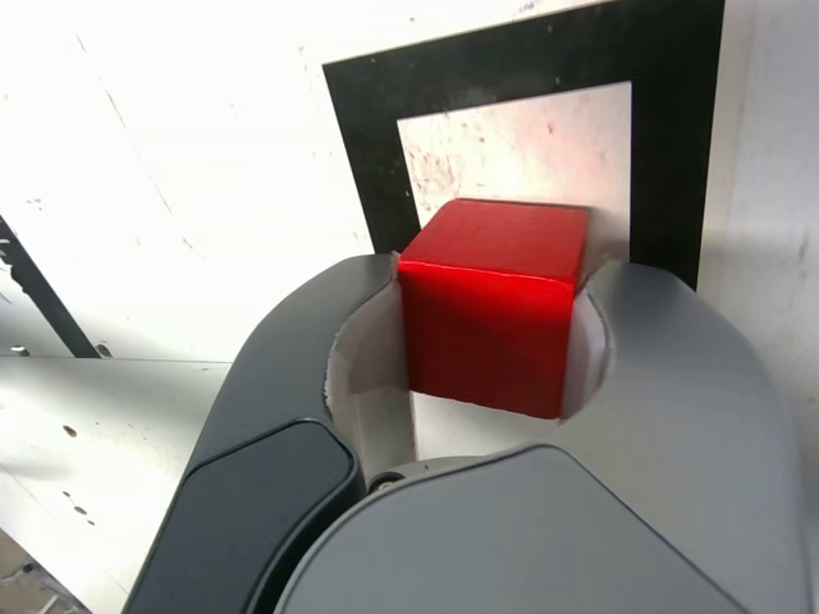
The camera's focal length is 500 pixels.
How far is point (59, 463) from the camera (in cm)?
35.0
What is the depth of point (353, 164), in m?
0.153
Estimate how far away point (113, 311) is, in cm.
23.1
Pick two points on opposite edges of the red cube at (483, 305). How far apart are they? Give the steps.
Physical size ≈ 5.5 cm
Edges: (470, 400), (498, 203)
Size in pixels = √((498 - 470)² + (400 - 203)²) = 199 px
